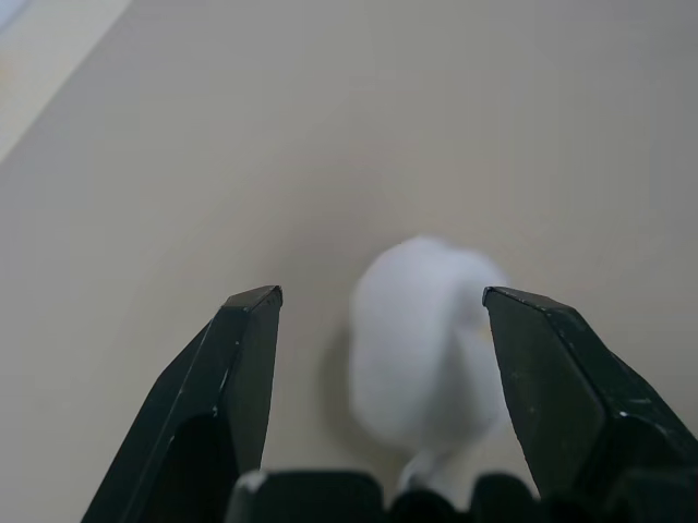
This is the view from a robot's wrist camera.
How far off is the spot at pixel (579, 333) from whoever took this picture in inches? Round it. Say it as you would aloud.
Three inches
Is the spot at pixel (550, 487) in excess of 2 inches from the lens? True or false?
True
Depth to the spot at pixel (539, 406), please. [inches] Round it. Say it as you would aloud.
Three inches
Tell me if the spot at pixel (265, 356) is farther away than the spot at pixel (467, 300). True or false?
False
